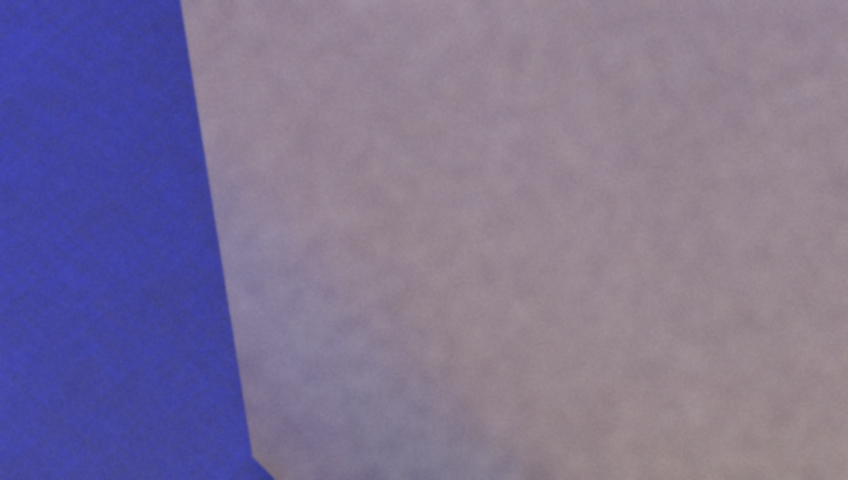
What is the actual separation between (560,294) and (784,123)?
6.7cm

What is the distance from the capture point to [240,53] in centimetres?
31.1

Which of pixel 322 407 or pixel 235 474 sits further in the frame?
pixel 235 474

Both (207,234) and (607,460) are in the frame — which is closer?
(607,460)

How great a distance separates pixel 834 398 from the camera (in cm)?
23.6

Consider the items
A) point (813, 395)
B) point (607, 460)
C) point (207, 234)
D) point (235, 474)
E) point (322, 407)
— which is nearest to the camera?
point (813, 395)

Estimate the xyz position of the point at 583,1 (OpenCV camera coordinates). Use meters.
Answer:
(0.017, -0.026, 0.229)

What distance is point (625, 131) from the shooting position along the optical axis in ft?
0.782

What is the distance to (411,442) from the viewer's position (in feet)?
1.145

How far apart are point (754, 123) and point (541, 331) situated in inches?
2.94

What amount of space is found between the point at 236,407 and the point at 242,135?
0.375 ft

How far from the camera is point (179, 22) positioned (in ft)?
1.625

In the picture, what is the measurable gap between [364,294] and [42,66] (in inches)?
7.29

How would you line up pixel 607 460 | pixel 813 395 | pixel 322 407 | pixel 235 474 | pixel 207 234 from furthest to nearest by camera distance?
pixel 207 234
pixel 235 474
pixel 322 407
pixel 607 460
pixel 813 395

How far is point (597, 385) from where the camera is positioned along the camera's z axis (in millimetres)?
282

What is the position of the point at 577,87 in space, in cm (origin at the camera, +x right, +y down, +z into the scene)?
(1.8, -1.7, 24.1)

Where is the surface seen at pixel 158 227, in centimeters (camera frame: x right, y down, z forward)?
(-5.8, -0.3, 45.9)

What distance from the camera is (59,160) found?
47.1 cm

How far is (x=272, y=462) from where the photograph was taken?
416 mm

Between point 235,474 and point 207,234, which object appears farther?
point 207,234

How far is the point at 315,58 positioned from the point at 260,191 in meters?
0.050

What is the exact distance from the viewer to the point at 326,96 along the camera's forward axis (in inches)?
11.66

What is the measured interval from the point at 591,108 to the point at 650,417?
0.171ft
